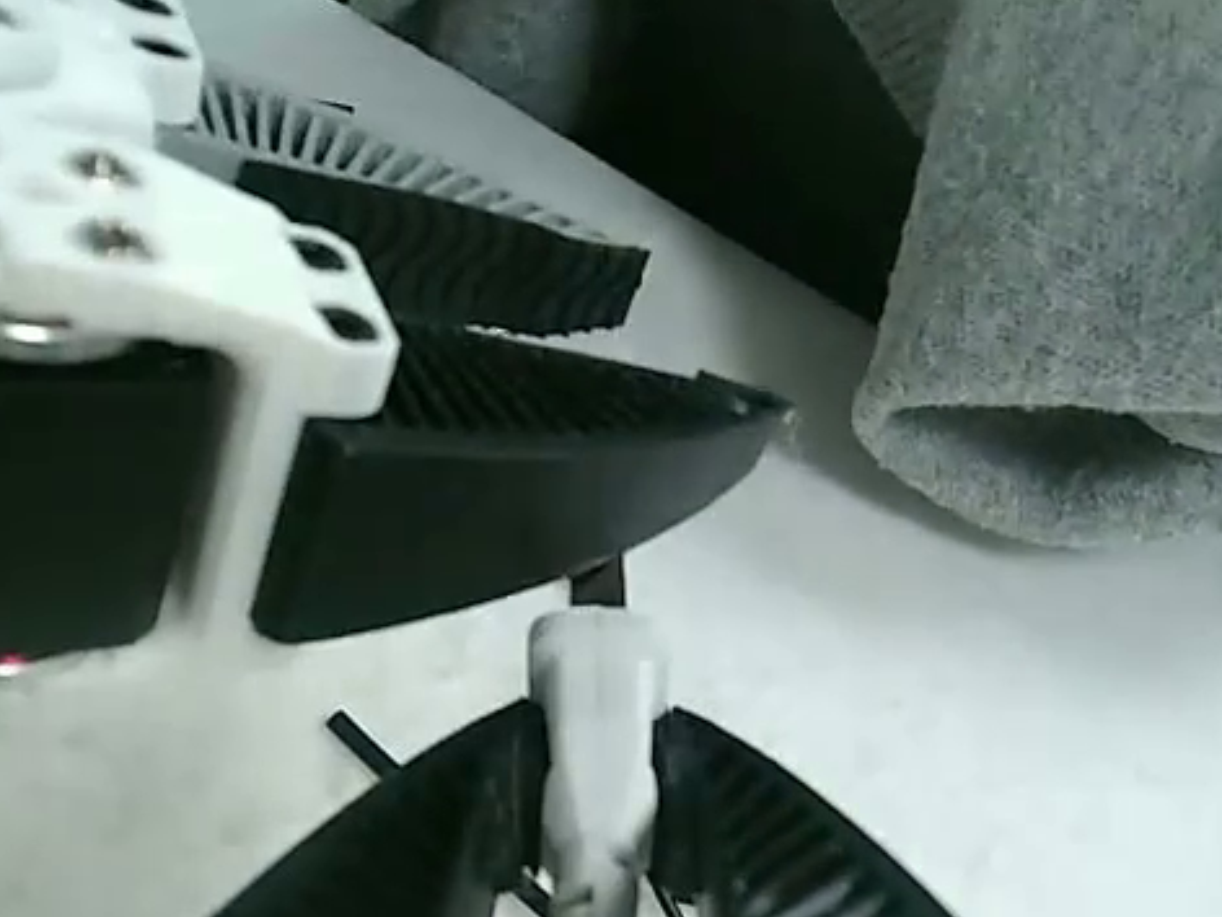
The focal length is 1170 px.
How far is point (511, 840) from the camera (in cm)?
11.7
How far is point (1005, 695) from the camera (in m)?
0.37
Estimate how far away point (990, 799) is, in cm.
33.7
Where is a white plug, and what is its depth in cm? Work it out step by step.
Position in the image: (591, 755)
Opposite edges: (542, 826), (653, 826)
Size in pixels = 653 − 542 = 111 px
True size ≈ 1.1 cm
Distance from the camera = focal length × true size ÷ size in pixels = 1170 × 1.1 ÷ 111 = 11.6 cm
